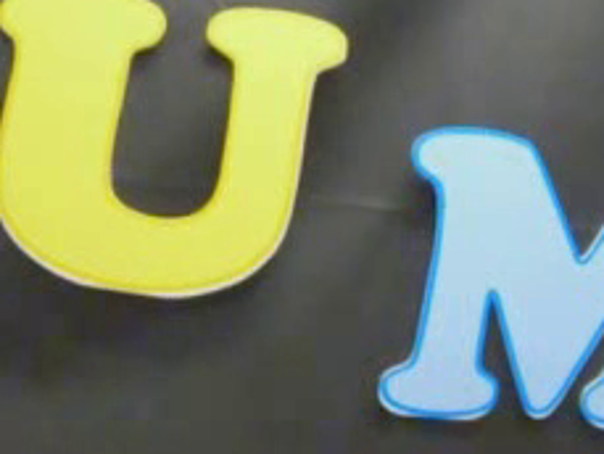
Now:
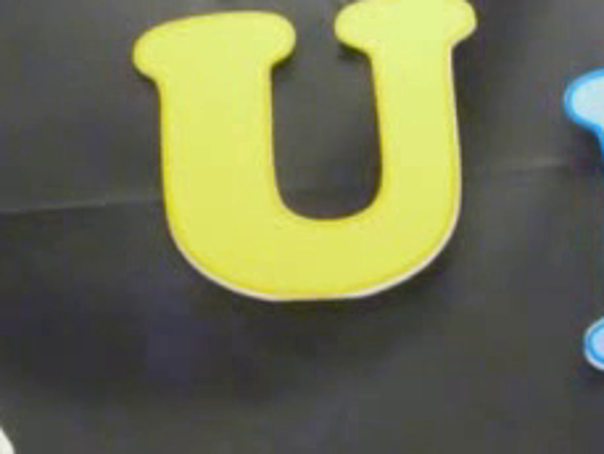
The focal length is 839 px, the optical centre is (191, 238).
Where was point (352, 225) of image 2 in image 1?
[176, 226]
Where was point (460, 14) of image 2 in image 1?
[334, 43]
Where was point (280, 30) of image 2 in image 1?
[153, 19]
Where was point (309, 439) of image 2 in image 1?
[85, 429]
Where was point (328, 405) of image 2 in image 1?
[110, 398]
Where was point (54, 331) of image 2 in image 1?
out of view
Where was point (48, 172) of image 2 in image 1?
out of view
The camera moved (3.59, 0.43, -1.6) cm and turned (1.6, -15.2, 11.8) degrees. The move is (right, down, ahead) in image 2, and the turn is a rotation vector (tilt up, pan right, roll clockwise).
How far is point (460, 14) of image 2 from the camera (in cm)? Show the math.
Match in image 1: (334, 43)
Lens distortion: too large to triangulate
Depth by eye ≈ 76.6 cm
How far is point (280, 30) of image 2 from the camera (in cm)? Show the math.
Match in image 1: (153, 19)
Lens distortion: too large to triangulate
Depth by eye ≈ 82.8 cm
